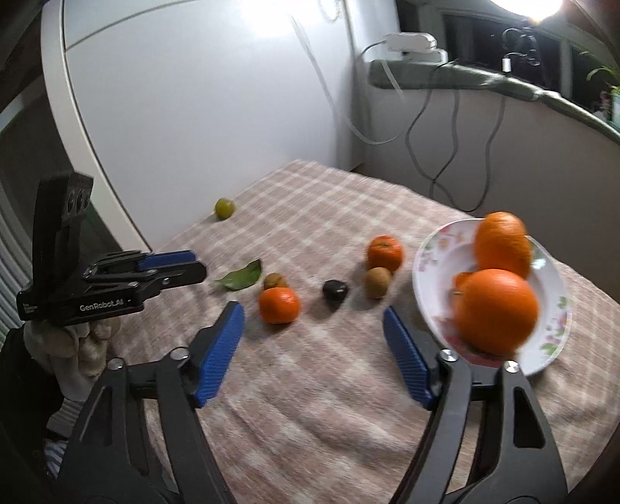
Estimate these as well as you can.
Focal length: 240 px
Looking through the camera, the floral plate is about 0.215 m away.
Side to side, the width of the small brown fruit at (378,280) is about 0.024 m.
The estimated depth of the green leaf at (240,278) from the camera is 0.262 m.
